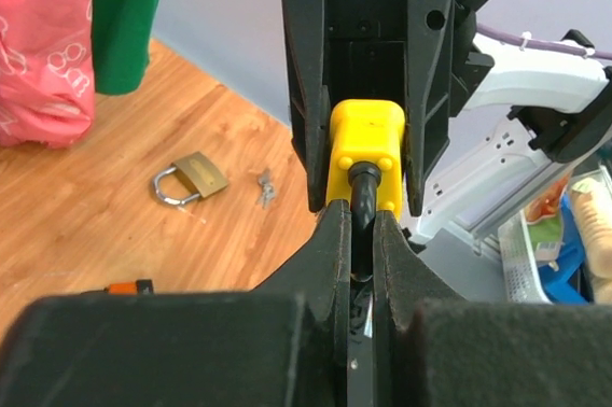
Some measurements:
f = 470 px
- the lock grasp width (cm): 6.2
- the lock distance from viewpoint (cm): 63.8
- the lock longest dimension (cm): 9.2
